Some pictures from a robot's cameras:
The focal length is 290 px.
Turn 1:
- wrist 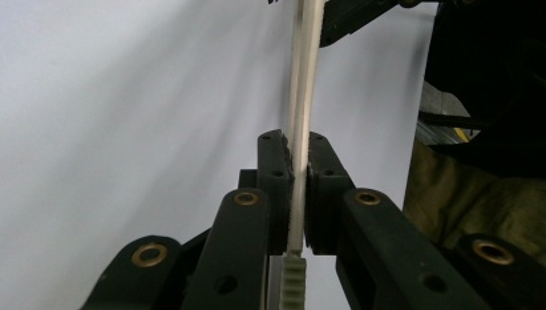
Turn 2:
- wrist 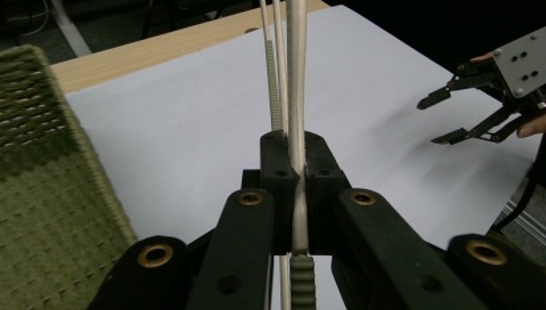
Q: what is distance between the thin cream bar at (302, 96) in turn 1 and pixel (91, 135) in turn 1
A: 0.106 meters
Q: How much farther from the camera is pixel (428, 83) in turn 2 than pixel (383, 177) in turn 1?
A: 0.339 meters
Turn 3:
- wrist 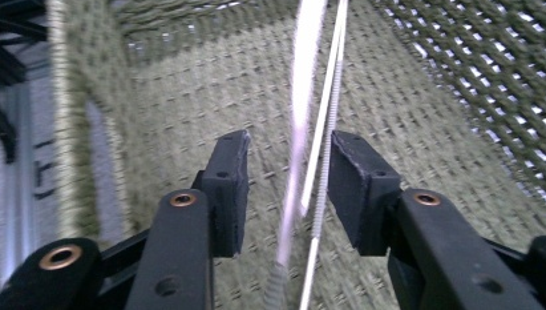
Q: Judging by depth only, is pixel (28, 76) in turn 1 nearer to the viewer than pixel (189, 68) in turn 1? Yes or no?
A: yes
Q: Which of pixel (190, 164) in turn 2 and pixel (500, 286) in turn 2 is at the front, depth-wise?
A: pixel (500, 286) in turn 2
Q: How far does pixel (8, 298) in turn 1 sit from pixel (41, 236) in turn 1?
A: 0.023 meters
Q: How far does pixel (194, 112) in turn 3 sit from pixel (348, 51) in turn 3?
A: 0.152 meters
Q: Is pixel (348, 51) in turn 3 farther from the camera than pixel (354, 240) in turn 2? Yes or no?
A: yes
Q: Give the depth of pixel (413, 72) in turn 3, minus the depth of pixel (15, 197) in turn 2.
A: -0.045 meters
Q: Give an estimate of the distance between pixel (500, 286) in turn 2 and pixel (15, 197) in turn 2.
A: 0.402 meters
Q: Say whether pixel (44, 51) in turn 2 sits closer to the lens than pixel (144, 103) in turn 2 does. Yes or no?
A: no
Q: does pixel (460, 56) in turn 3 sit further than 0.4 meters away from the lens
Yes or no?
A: no
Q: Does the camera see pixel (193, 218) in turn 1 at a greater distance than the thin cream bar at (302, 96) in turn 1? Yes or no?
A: yes
